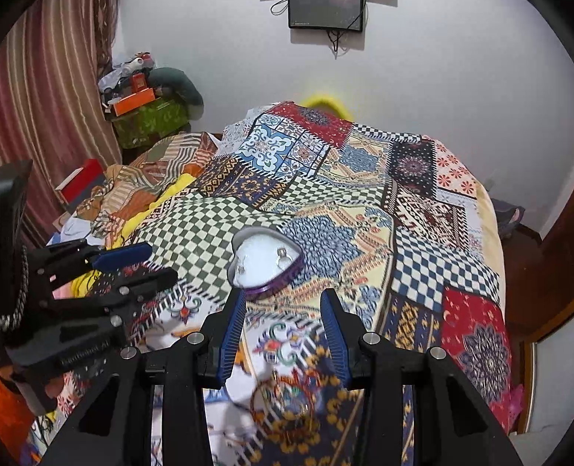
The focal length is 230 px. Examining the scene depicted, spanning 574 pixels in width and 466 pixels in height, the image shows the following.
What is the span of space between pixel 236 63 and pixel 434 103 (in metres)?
1.231

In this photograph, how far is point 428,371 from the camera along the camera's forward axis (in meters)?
0.056

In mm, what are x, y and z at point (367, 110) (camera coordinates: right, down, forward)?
(485, -731, 1162)

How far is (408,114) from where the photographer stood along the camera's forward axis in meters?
1.074

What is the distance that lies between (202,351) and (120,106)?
1596 millimetres

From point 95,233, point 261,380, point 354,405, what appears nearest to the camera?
point 354,405

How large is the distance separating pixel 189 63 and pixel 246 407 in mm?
1841

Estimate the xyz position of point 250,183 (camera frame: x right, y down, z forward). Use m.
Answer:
(-0.079, -0.108, 0.493)

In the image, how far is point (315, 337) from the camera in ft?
0.683

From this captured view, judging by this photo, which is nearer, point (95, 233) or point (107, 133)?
point (95, 233)

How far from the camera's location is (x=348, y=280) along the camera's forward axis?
10.36 inches

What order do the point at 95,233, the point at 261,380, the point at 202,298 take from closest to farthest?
1. the point at 261,380
2. the point at 202,298
3. the point at 95,233

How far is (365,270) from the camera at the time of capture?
0.265m

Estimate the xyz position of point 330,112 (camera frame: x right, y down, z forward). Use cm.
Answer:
(26.9, -74.2, 125.1)

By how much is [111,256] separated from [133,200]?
0.686 meters

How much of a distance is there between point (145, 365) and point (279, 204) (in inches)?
15.74

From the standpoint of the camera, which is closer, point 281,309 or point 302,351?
point 302,351

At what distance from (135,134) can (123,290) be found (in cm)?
162.6

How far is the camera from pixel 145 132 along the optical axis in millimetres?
1210

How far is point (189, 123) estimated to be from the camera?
5.216 ft

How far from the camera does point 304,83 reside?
1.160 metres

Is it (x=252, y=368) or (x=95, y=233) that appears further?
(x=95, y=233)

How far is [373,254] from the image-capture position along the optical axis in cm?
28.5
